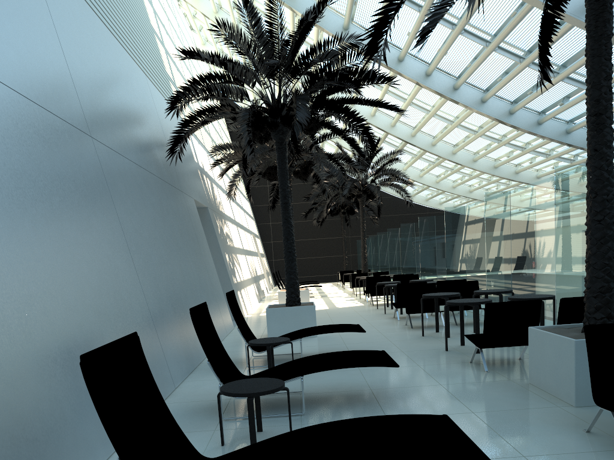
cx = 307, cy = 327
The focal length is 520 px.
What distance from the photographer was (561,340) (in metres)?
5.11

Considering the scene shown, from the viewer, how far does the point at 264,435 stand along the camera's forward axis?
4712 mm

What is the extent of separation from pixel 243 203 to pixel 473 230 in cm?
1846

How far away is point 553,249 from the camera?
8.69 m

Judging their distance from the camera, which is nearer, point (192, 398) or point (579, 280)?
point (192, 398)

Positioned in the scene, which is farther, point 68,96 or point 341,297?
point 341,297

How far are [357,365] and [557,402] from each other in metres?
1.99

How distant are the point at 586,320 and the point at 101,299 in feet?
16.3

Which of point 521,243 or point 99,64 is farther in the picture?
point 521,243

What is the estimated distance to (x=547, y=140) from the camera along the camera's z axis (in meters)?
17.6

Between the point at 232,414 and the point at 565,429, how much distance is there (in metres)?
3.13

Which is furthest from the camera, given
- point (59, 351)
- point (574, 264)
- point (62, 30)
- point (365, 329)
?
point (365, 329)

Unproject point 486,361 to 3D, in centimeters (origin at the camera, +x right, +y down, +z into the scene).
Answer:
(248, 47, 722)

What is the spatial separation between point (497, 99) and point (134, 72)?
37.7 feet

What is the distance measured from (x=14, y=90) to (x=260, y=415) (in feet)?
12.0

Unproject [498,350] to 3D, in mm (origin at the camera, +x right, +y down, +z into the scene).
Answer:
(2906, 357, 7930)

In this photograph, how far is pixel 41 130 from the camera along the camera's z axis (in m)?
4.97

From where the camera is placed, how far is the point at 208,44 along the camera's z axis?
89.8 feet

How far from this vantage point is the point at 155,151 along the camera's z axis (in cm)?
981

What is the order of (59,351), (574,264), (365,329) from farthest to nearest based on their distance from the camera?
1. (365,329)
2. (574,264)
3. (59,351)

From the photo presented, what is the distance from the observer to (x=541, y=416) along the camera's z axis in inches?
187

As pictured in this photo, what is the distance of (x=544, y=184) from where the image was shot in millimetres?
8826

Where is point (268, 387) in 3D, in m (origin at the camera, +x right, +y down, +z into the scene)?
(-0.32, 0.50, 4.35)
